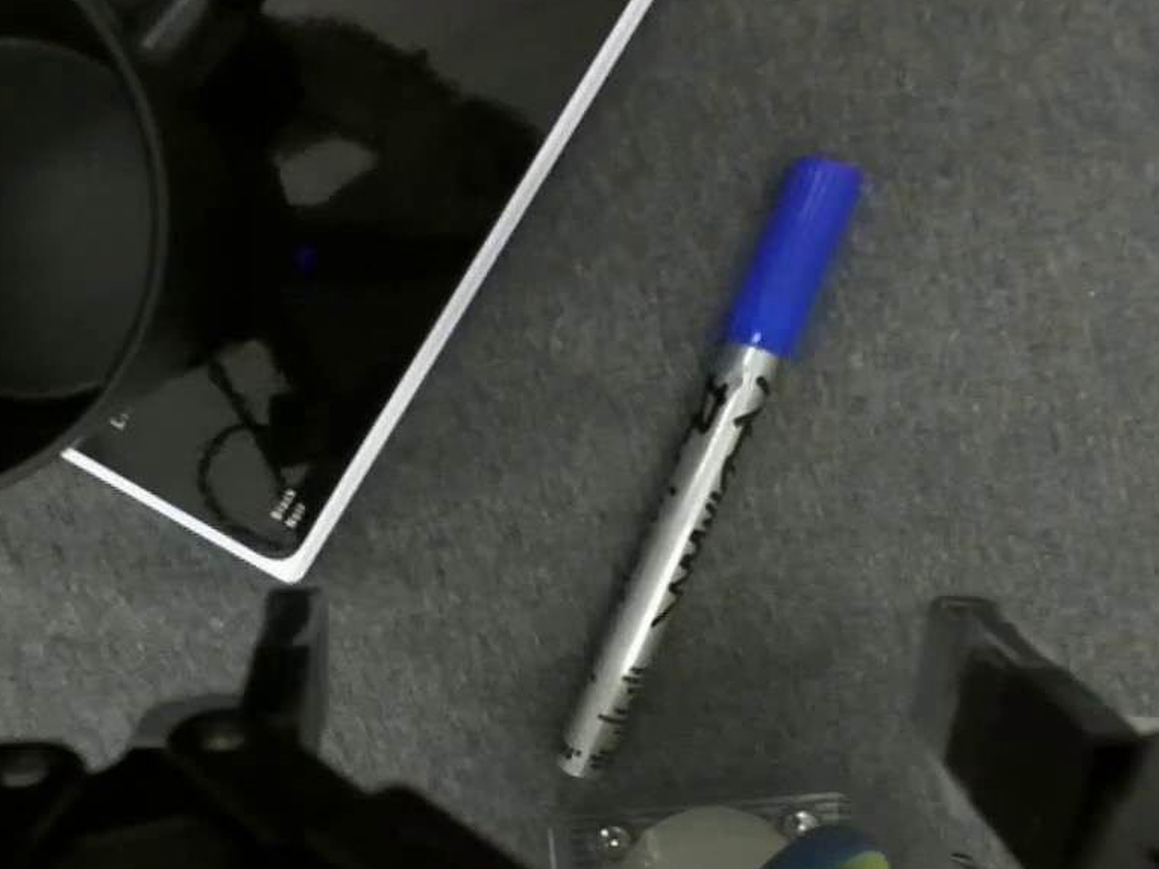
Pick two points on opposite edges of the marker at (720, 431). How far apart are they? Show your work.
Physical size ~ 16.3 cm
Edges: (578, 776), (832, 161)
Size in pixels = sqrt((832 - 578)**2 + (776 - 161)**2) = 665 px
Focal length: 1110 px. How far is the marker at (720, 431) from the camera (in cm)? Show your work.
Depth = focal length * physical size / size in pixels = 1110 * 16.3 / 665 = 27.2 cm
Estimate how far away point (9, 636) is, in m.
0.290
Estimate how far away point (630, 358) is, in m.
0.279
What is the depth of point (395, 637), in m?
0.294
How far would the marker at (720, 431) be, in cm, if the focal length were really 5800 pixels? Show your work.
Depth = focal length * physical size / size in pixels = 5800 * 16.3 / 665 = 142.2 cm
